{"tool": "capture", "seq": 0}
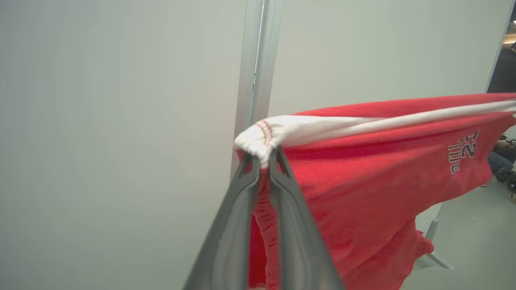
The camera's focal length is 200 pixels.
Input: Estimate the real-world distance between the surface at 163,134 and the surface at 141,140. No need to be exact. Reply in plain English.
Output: That's roughly 0.04 m.
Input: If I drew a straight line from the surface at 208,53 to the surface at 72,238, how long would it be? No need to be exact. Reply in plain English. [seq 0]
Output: It's about 0.43 m.
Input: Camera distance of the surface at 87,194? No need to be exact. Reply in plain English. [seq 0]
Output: I'd estimate 0.34 m.
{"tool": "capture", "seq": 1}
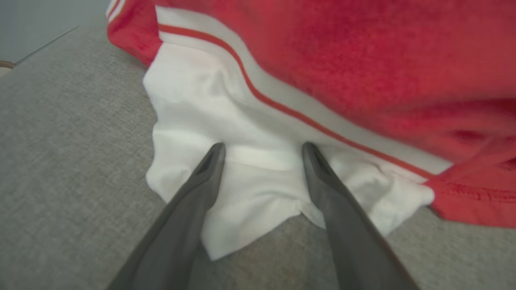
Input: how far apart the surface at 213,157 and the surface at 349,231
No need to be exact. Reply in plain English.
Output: 0.06 m
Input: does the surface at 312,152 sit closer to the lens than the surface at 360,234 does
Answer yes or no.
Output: no
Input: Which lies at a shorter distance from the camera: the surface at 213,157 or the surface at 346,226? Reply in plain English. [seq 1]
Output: Going with the surface at 346,226.
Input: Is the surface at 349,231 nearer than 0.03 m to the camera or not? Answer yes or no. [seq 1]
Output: no
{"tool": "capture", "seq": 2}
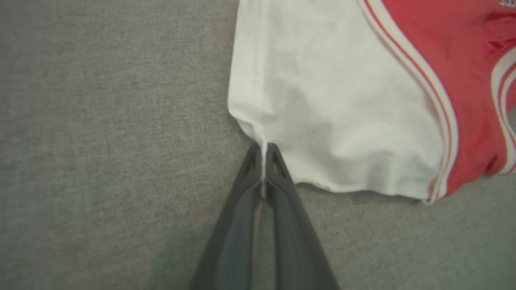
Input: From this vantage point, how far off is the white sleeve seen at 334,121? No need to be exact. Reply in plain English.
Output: Roughly 0.09 m from the viewpoint.
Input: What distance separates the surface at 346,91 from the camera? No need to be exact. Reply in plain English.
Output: About 0.10 m.
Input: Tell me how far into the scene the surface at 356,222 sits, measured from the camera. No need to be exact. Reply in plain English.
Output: Approximately 0.10 m.
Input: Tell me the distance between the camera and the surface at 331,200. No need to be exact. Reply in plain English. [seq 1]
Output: 0.07 m from the camera.
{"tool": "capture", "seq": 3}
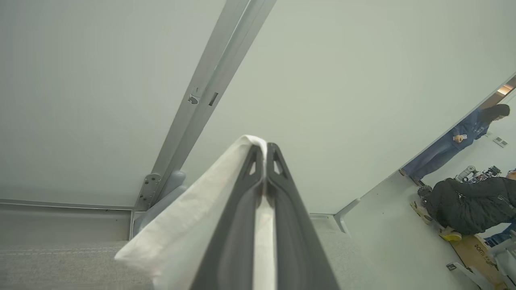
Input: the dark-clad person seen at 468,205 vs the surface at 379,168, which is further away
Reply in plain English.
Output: I think the dark-clad person seen at 468,205.
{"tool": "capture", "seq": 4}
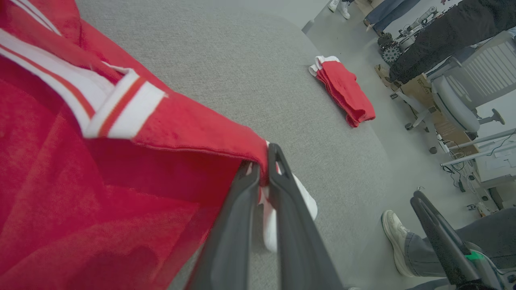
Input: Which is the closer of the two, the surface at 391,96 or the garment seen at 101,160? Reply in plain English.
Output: The garment seen at 101,160 sits closer.
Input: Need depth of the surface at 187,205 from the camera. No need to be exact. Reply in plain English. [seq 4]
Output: Its depth is about 0.16 m.
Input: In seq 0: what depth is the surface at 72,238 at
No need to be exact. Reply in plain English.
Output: 0.35 m or so.
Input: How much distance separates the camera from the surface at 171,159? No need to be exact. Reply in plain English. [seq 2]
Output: Roughly 0.09 m from the viewpoint.
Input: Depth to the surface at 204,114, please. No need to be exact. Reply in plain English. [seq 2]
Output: 0.10 m, roughly.
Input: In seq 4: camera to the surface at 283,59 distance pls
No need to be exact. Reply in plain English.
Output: That's 0.36 m.
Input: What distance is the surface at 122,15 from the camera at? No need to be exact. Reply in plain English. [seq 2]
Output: That's 0.11 m.
